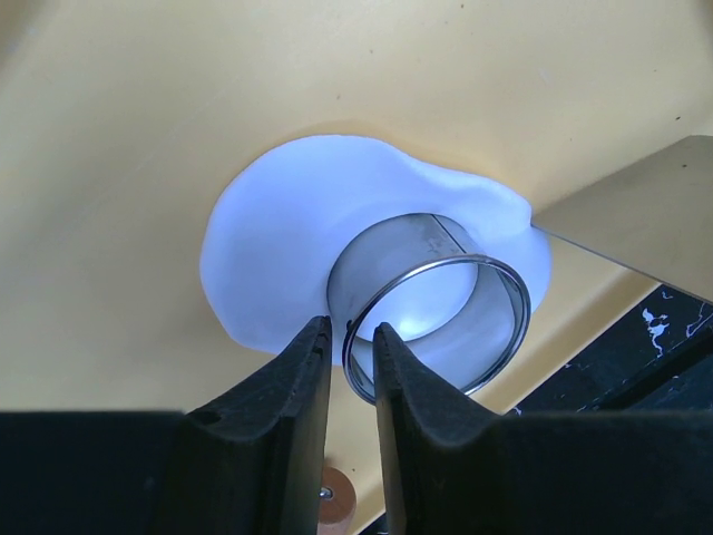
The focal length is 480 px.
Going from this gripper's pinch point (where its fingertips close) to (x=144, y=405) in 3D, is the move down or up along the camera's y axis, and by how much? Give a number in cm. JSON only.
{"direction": "down", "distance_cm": 3.0}

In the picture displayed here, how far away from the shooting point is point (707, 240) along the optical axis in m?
0.135

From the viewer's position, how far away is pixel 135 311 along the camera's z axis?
0.151 m

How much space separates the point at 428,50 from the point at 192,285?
3.89 inches

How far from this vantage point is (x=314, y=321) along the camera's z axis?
14.1cm

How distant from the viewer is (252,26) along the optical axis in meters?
0.118

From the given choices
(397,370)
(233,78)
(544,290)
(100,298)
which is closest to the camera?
(397,370)

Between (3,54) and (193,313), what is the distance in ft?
0.277

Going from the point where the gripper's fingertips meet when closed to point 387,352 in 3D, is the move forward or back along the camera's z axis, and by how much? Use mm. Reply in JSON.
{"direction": "back", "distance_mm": 37}

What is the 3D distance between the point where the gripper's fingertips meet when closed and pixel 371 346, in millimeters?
26

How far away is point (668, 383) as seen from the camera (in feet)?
0.911

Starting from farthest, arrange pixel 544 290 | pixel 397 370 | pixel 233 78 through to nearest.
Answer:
pixel 544 290, pixel 233 78, pixel 397 370

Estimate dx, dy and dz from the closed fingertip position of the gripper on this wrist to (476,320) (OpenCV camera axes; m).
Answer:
(0.045, 0.000, 0.024)

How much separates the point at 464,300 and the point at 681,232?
71mm

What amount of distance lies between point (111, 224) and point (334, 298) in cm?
6.9

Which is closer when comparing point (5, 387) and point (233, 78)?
point (233, 78)

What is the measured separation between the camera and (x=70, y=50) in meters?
0.111

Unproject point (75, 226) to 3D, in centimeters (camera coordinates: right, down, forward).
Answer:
(-7.8, -1.1, 13.2)

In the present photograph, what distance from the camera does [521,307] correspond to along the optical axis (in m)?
0.153

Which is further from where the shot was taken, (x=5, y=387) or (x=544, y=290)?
(x=544, y=290)

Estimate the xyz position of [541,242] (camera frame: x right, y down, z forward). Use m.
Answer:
(0.068, -0.009, 0.176)

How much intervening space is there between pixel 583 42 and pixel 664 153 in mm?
58

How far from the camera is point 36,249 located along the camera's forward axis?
0.133 metres

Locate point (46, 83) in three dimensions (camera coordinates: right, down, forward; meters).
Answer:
(-0.073, -0.043, 0.113)

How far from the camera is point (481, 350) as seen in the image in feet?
0.550

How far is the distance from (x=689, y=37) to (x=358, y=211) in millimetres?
119

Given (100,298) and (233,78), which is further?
(100,298)
